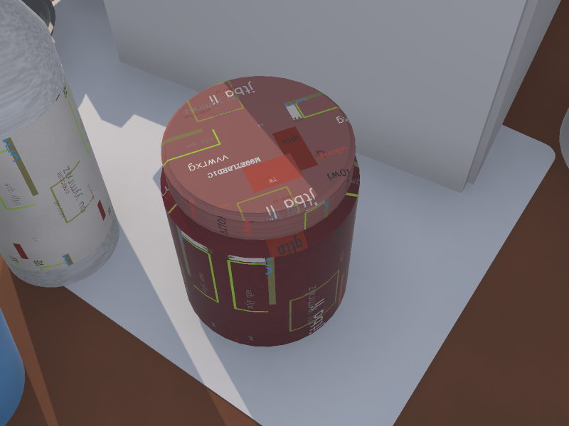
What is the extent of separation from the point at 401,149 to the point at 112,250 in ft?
0.511

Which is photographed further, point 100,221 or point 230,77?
point 230,77

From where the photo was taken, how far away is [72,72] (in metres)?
0.407

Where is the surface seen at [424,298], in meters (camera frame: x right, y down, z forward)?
(0.066, 0.040, 0.312)

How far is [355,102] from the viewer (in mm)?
338

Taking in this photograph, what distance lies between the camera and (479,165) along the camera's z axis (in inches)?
13.39

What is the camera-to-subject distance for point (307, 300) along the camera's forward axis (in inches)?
10.55

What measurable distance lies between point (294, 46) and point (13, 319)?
0.613 feet

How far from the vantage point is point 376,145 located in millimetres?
354

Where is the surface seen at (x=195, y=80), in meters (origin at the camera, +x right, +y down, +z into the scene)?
(-0.052, -0.078, 0.389)

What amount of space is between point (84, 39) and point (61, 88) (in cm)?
19.1

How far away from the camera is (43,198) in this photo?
0.268 m

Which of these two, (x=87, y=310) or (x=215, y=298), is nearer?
(x=215, y=298)

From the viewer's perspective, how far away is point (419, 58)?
0.977 ft

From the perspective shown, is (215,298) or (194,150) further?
(215,298)

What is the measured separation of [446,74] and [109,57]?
21.9cm

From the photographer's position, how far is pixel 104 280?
319 mm
